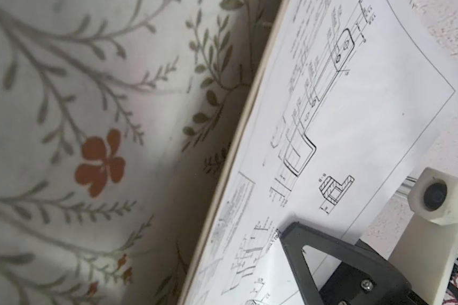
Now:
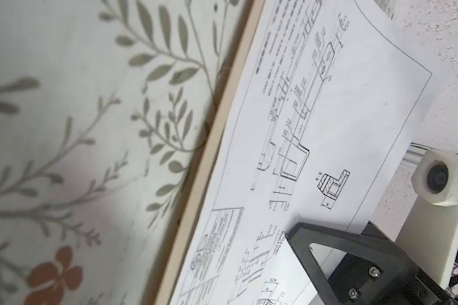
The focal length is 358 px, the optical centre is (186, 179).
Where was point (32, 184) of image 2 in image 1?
[102, 45]
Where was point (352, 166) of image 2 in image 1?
[357, 173]
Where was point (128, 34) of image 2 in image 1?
out of view
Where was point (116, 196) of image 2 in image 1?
[162, 100]
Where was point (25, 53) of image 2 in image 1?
out of view
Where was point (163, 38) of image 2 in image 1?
out of view
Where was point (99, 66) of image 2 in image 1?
out of view
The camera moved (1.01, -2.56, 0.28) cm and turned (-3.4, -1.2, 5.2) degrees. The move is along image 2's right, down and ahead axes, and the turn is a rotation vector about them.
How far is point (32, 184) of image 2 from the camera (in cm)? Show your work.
In image 1: (102, 45)
Lens distortion: small, but non-square pixels can throw off triangulation
Depth ~ 6.0 cm
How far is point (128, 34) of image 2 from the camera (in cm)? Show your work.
In image 1: out of view, so can't triangulate
Depth ~ 6.7 cm
